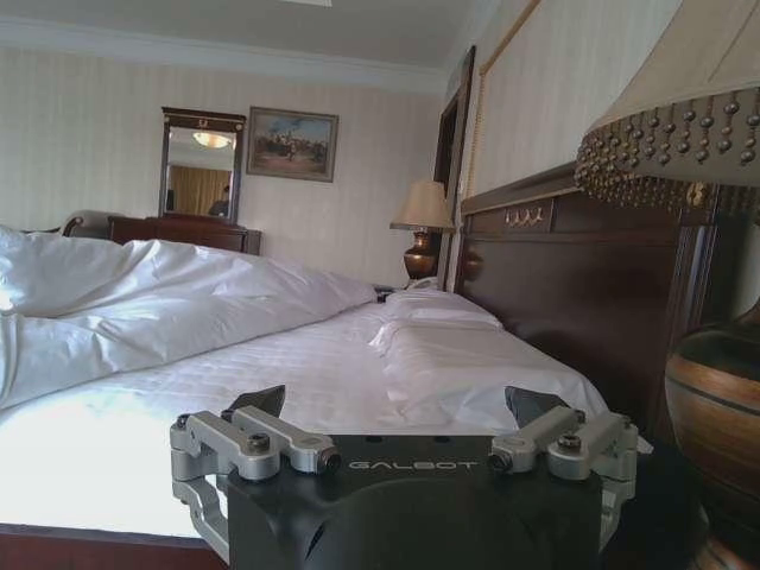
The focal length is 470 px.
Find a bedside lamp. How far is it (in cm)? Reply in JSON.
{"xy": [423, 214], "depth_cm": 295.9}
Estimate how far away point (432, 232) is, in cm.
331.5
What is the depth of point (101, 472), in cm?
76.7
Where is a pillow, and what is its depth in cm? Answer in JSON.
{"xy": [412, 305], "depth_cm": 184.3}
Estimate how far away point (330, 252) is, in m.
4.353
